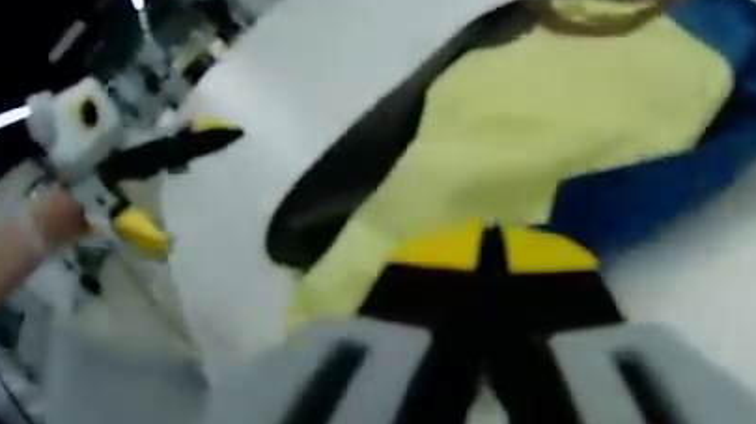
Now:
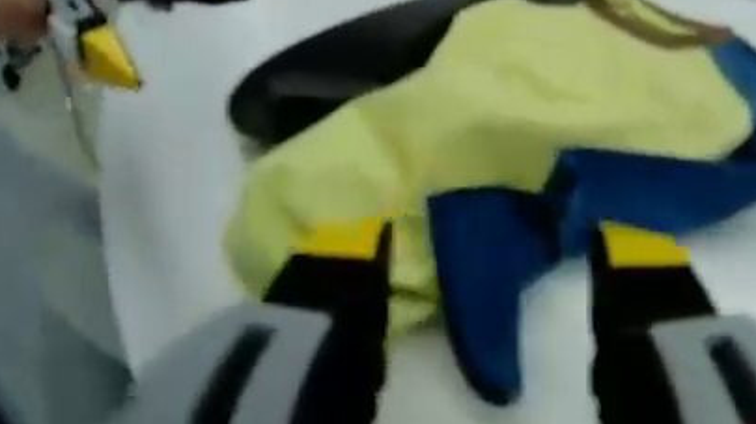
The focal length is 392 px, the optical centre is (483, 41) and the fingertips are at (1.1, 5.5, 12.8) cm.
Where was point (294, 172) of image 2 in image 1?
[318, 293]
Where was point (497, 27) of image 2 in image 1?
[464, 88]
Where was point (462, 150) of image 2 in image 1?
[462, 219]
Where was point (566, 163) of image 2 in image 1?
[563, 194]
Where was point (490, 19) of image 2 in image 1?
[456, 83]
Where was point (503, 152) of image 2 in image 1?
[500, 206]
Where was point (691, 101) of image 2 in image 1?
[663, 78]
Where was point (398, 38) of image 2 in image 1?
[386, 133]
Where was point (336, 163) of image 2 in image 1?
[351, 273]
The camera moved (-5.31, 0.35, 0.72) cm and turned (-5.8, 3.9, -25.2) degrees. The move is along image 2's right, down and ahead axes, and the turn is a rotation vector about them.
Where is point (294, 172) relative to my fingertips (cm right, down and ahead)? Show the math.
Same point in image 1: (318, 293)
Lens distortion: too large to triangulate
Depth ≈ 15.2 cm
Right of the camera ≈ -8.4 cm
Down from the camera ≈ 5.8 cm
Offset = (right, down, depth) - fingertips = (-8.4, 5.8, 15.2) - (1.1, 5.5, 12.8) = (-9.5, 0.3, 2.4) cm
Between the fingers? no
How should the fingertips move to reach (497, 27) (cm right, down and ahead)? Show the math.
Same point in image 1: (464, 88)
Lens distortion: small
With the camera's turn undone = (464, 88) rotated by (5.8, -3.9, 25.2) degrees = (428, 31)
Parallax in x = 428 - 497 = -69 px
Pixels from centre = 428 - 483 = -55 px
Depth = (focal length * move right - pixels from centre * move ahead) / parallax = (392 * (-5.31) - (-55) * 0.72) / (-69) = (-2081.52 - (-39.6)) / (-69) = -2041.92 / (-69) = 29.6 cm
Right of the camera = (x - centre x) * depth / focal length = (497 - 483) * 29.6 / 392 = 1.1 cm
Down from the camera = (y - centre y) * depth / focal length = (27 - 41) * 29.6 / 392 = -1.1 cm
Offset = (right, down, depth) - fingertips = (1.1, -1.1, 29.6) - (1.1, 5.5, 12.8) = (0.0, -6.6, 16.8) cm
Between the fingers? no
